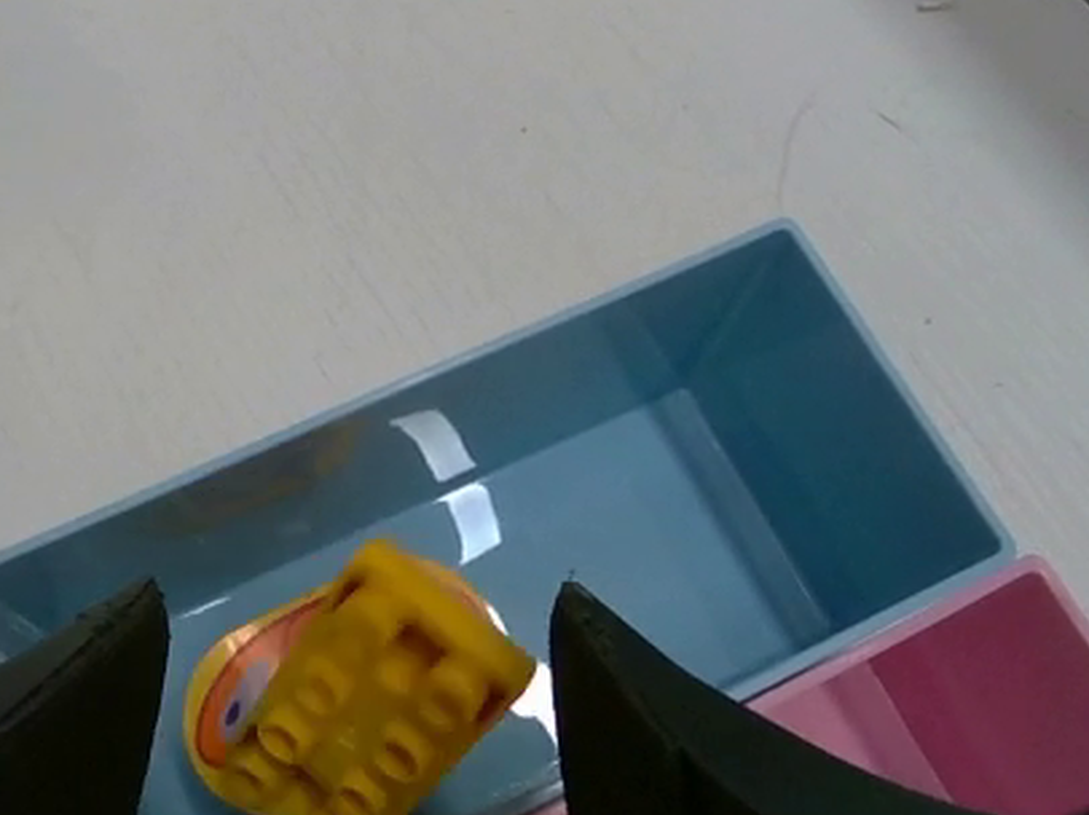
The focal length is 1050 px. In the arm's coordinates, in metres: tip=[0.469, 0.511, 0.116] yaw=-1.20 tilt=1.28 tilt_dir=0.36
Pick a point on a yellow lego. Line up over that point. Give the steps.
Yellow lego: pixel (333, 709)
Where the gripper would land: (353, 663)
Gap right in the picture ≈ -0.003 m
Gap up in the picture ≈ -0.007 m
Picture right, in the arm's axes = (cos(yaw), sin(yaw)) = (cos(-1.20), sin(-1.20)) = (0.362, -0.932)
Picture up, in the arm's axes = (-sin(yaw), cos(yaw)) = (0.932, 0.362)
Move = gap right × picture right + gap up × picture up = -0.003 × (0.362, -0.932) + (-0.007) × (0.932, 0.362) = (-0.008, 0.000) m
Target = tip + move = (0.469, 0.511) + (-0.008, 0.000) = (0.461, 0.511) m
Length of the move = √((-0.008)² + 0.000²) = 0.008 m
Lined up already (within 0.02 m)? 0.008 < 0.02, so yes
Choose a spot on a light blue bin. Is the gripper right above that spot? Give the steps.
Light blue bin: pixel (698, 446)
Where the gripper would land: (353, 663)
Gap right in the picture ≈ 0.081 m
Gap up in the picture ≈ 0.066 m
Picture right, in the arm's axes = (cos(yaw), sin(yaw)) = (cos(-1.20), sin(-1.20)) = (0.362, -0.932)
Picture up, in the arm's axes = (-sin(yaw), cos(yaw)) = (0.932, 0.362)
Move = gap right × picture right + gap up × picture up = 0.081 × (0.362, -0.932) + 0.066 × (0.932, 0.362) = (0.091, -0.052) m
Target = tip + move = (0.469, 0.511) + (0.091, -0.052) = (0.560, 0.459) m
Length of the move = √(0.091² + (-0.052)²) = 0.105 m
Lined up (within 0.02 m)? 0.105 ≥ 0.02, so no
